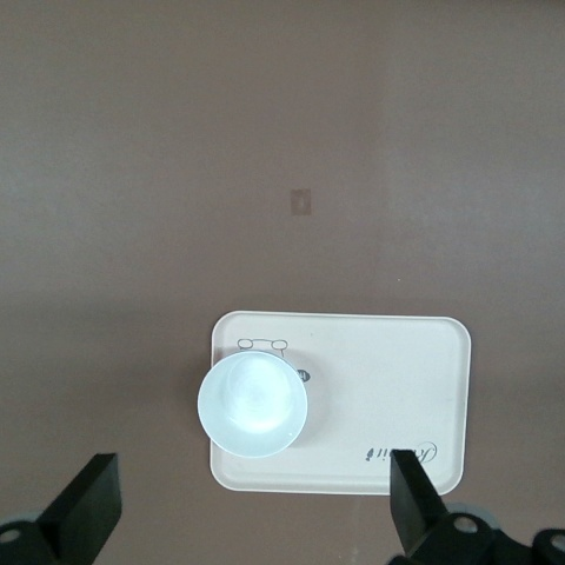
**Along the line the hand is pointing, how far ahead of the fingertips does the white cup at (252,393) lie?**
Roughly 0.361 m ahead of the tips.

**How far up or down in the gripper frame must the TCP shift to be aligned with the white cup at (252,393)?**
Move the gripper 0.094 m down.

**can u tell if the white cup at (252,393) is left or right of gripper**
Left.

